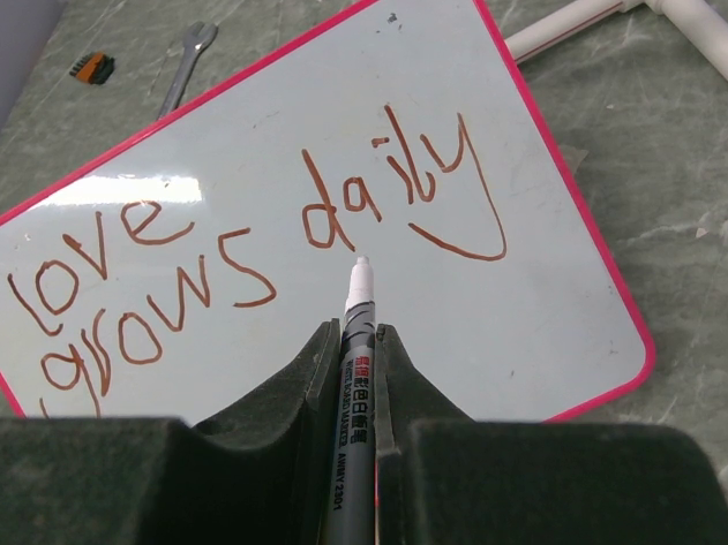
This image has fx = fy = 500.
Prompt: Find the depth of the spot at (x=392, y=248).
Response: Somewhere near 32.4 centimeters.

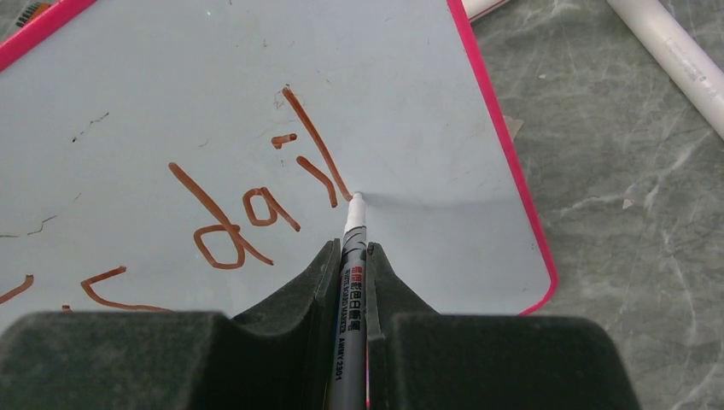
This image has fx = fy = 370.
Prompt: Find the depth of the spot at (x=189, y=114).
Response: Somewhere near 15.1 centimeters.

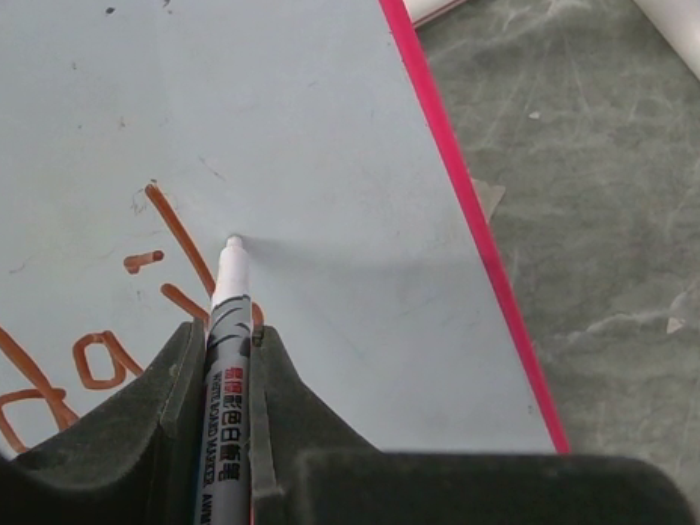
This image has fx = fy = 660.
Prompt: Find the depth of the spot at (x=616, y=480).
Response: Somewhere near 3.6 centimeters.

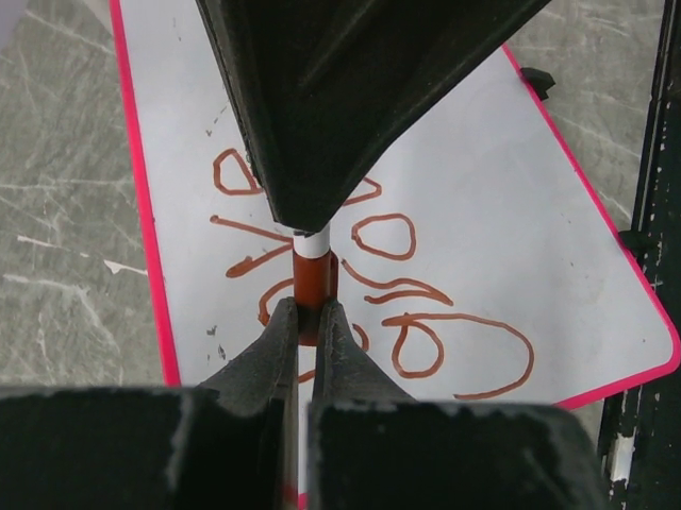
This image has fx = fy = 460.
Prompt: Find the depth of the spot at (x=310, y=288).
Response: Somewhere near 13.5 centimeters.

